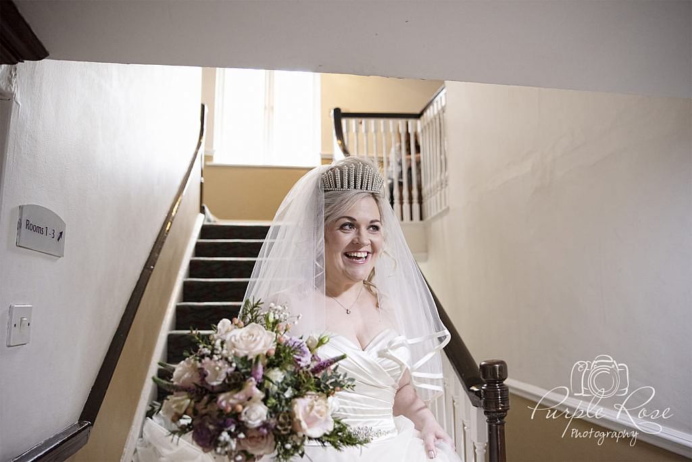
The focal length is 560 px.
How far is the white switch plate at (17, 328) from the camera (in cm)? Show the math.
Edges: (20, 304), (18, 346)
Real size: about 10.9 cm
Size in the image = sqrt((20 - 18)^2 + (346 - 304)^2) = 42 px
Depth = focal length * real size / size in the image = 560 * 10.9 / 42 = 145.3 cm
